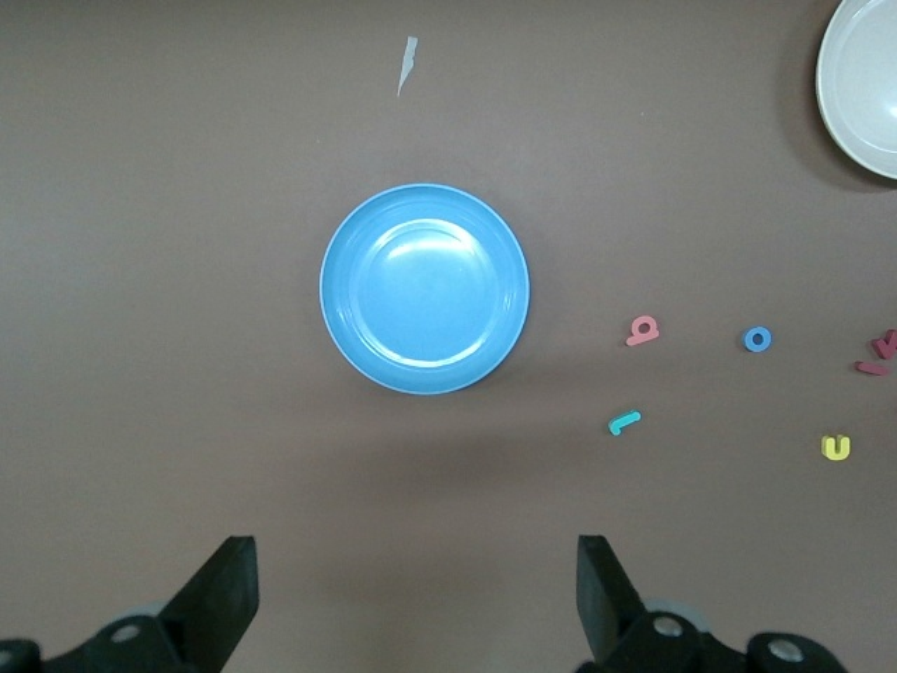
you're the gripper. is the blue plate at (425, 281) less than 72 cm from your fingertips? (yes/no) yes
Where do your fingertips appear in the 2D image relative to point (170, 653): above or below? above
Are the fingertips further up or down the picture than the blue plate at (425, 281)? down
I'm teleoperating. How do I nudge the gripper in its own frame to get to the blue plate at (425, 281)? 1.7 cm left, then 9.0 cm up, then 37.4 cm forward
